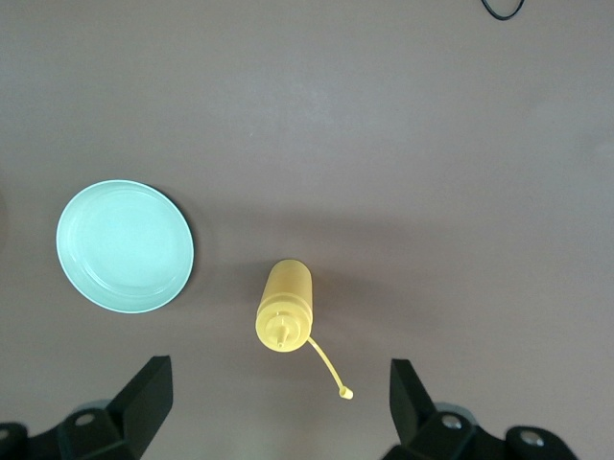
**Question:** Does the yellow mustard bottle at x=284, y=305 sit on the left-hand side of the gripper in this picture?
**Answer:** yes

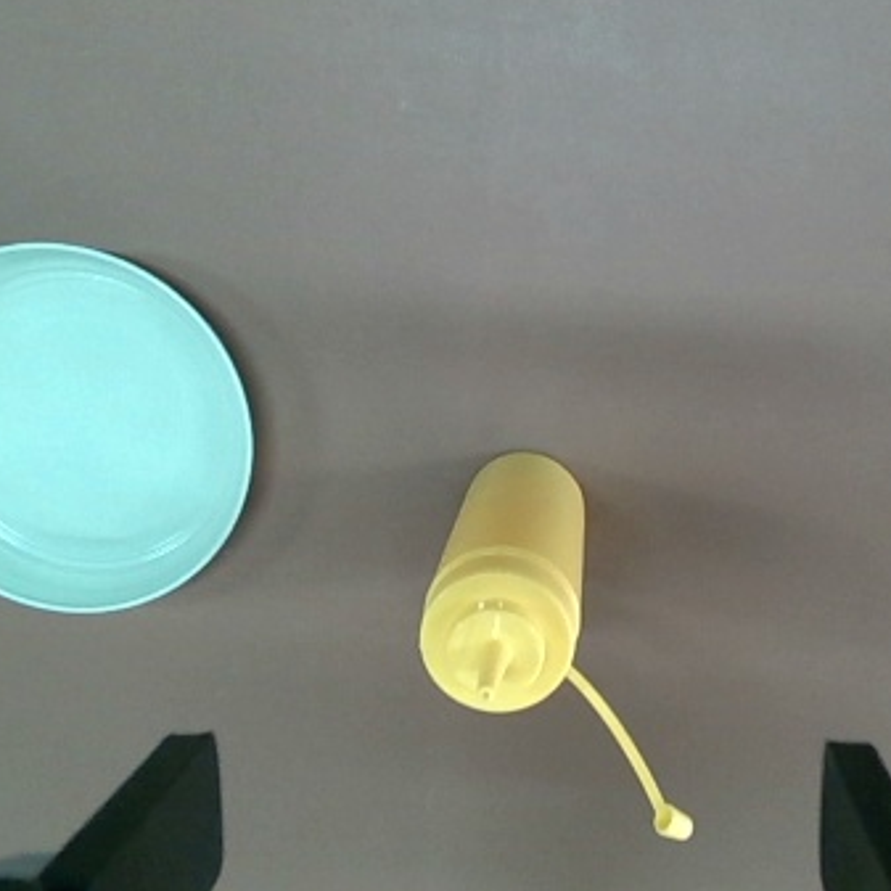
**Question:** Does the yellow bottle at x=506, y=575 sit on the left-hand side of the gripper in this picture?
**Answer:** yes

